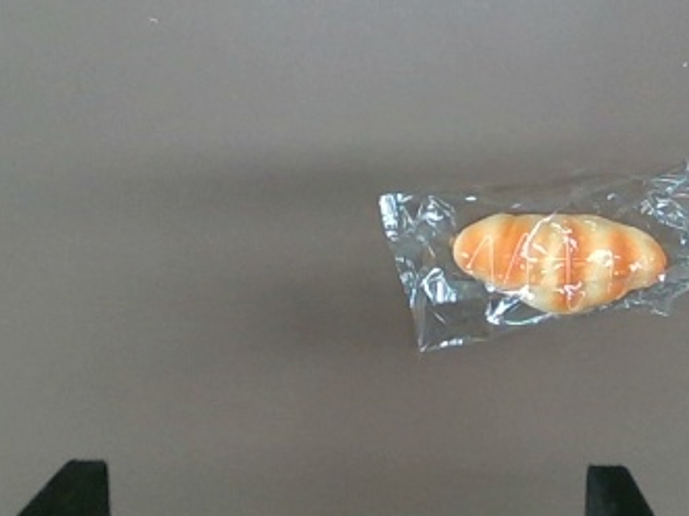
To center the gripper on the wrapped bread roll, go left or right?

right

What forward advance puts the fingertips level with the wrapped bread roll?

about 32.5 cm

